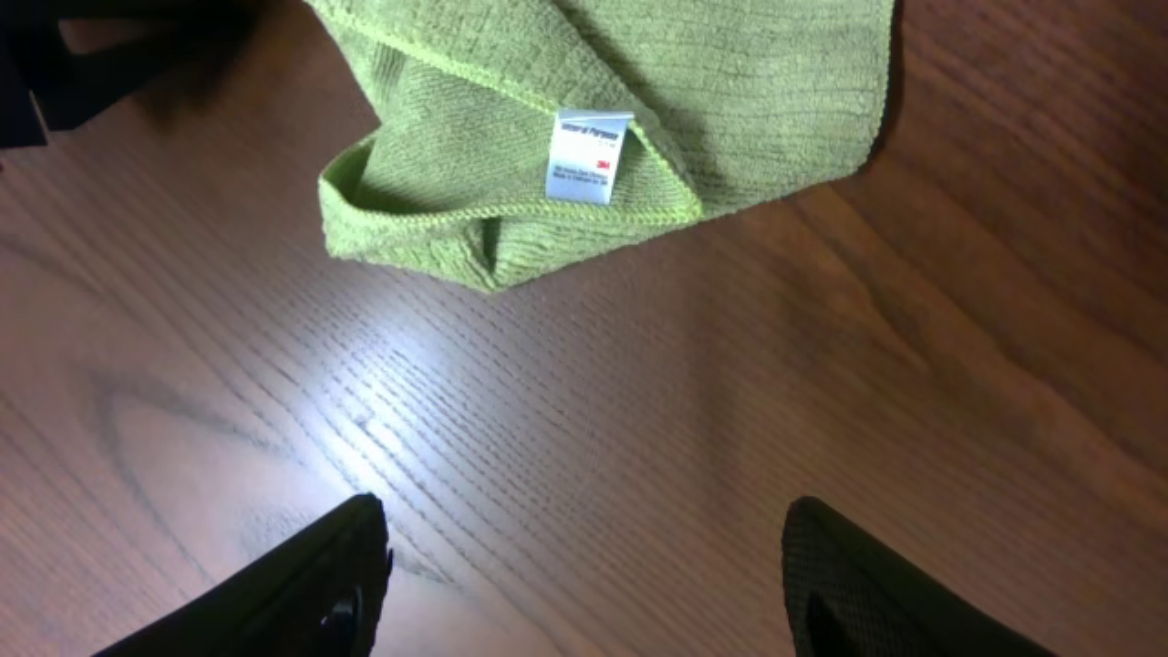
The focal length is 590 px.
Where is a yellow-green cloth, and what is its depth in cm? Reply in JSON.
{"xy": [749, 79], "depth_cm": 20.8}
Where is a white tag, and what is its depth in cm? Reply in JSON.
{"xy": [590, 130], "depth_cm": 18.3}
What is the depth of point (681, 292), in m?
0.22
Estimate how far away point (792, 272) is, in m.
0.21
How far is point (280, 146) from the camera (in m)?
0.24
